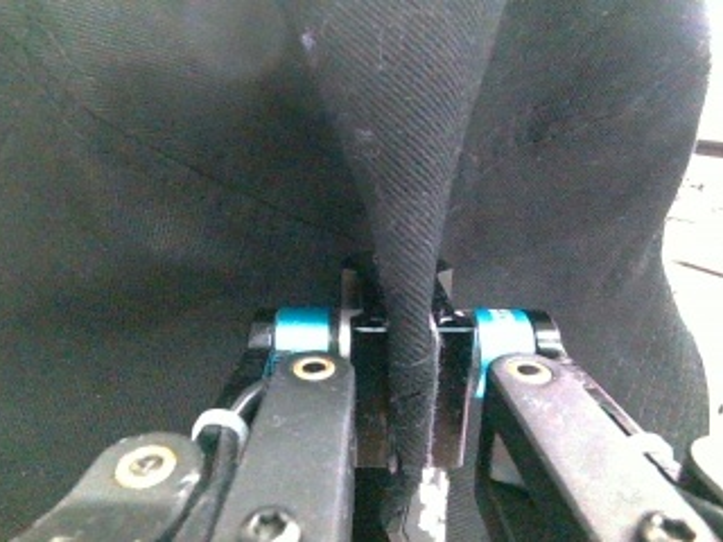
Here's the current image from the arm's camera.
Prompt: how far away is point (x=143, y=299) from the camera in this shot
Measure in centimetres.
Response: Roughly 15.9 cm from the viewpoint.

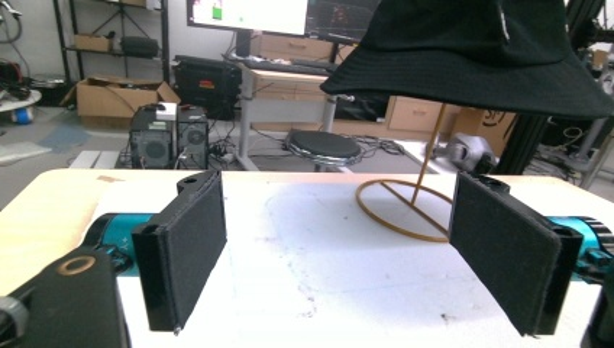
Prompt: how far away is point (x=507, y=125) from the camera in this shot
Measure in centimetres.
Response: Roughly 272.4 cm from the viewpoint.

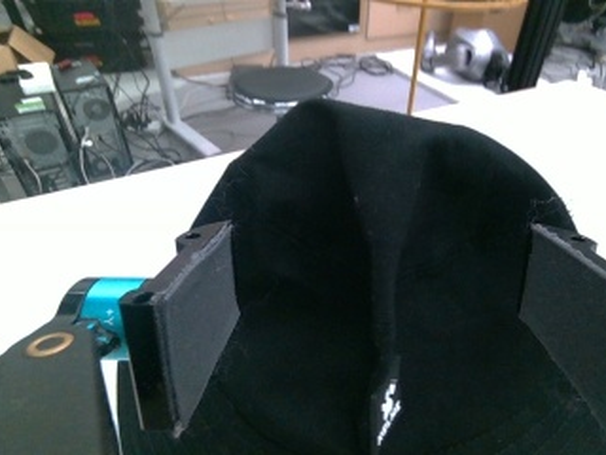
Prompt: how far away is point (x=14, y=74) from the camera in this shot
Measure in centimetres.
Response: Roughly 144.3 cm from the viewpoint.

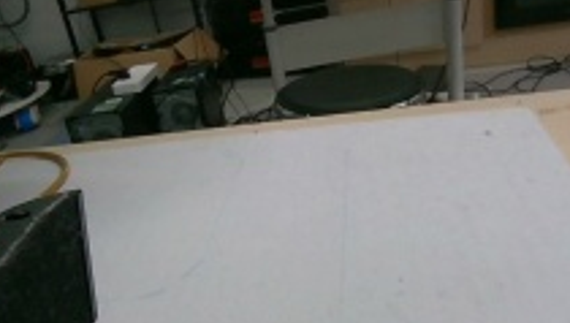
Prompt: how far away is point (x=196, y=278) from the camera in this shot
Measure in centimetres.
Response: Roughly 28.0 cm from the viewpoint.

